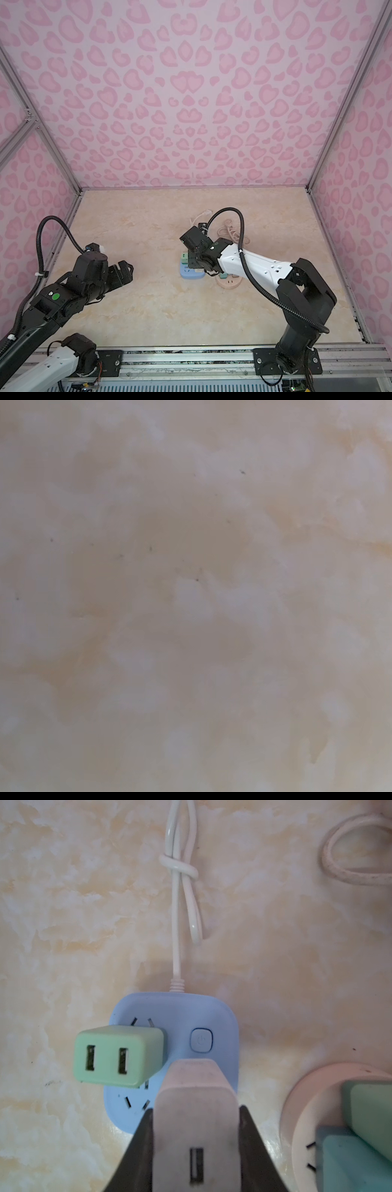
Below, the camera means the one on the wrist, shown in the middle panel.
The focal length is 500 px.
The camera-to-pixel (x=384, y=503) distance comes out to 266 mm.
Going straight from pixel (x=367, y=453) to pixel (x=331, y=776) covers 164 mm.
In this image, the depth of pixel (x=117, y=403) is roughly 270 mm.
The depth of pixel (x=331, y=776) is 226 mm.
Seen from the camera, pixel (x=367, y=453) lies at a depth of 273 mm.
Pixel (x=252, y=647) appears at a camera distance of 242 mm.
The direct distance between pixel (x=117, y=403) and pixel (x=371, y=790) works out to 208 mm.
